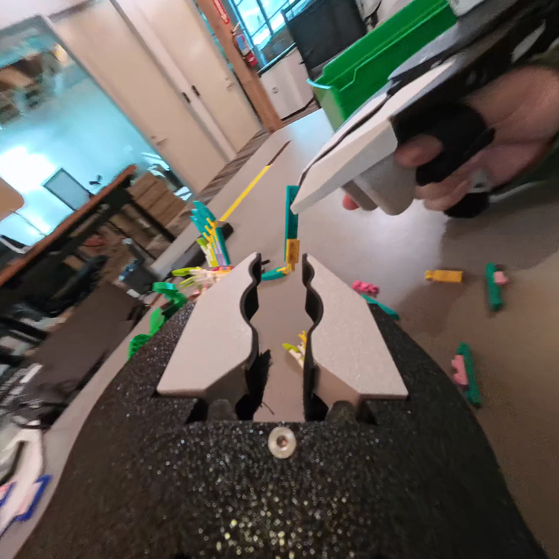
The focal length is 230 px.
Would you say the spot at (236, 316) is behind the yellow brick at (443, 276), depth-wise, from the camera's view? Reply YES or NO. NO
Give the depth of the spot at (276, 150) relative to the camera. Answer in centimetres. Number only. 64.7
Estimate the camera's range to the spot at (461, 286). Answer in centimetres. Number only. 16.3
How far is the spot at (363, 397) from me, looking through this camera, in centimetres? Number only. 6.3
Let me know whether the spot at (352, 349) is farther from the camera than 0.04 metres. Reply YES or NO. YES
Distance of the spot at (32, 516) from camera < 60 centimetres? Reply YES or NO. YES
